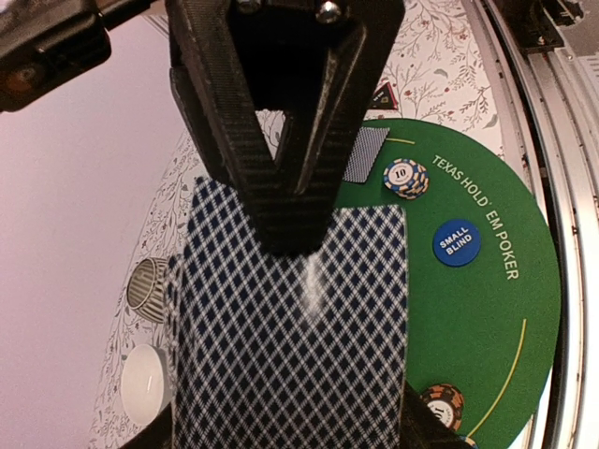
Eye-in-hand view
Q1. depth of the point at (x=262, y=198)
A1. 2.9 inches

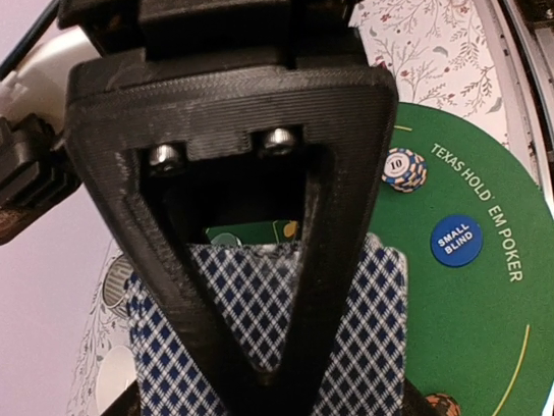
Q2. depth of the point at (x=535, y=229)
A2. 9.4 inches

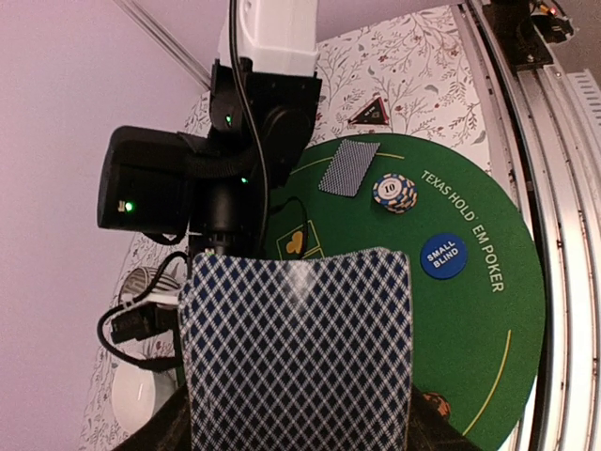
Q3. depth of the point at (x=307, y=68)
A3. 7.5 inches

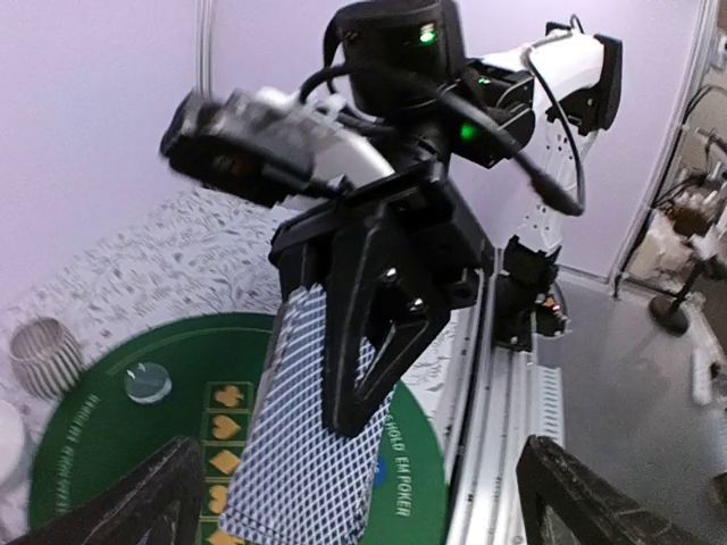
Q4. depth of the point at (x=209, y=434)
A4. 15.2 inches

